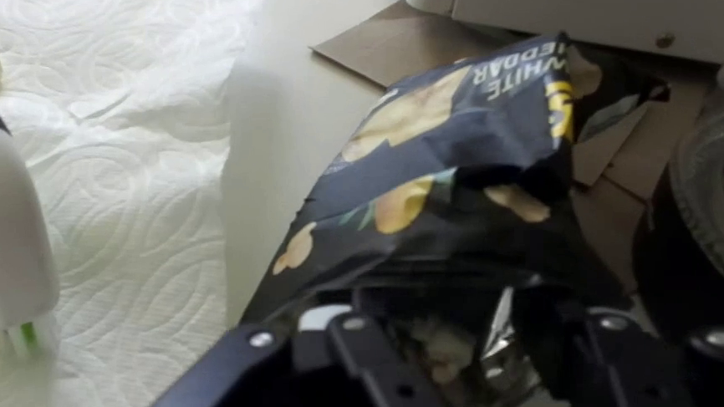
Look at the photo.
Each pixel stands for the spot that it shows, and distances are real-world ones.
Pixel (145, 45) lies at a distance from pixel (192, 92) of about 82 millimetres.
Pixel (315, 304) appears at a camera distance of 144 millimetres.
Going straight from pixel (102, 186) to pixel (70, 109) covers 66 millimetres.
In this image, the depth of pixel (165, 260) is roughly 190 millimetres.
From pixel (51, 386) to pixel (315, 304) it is 83 millimetres.
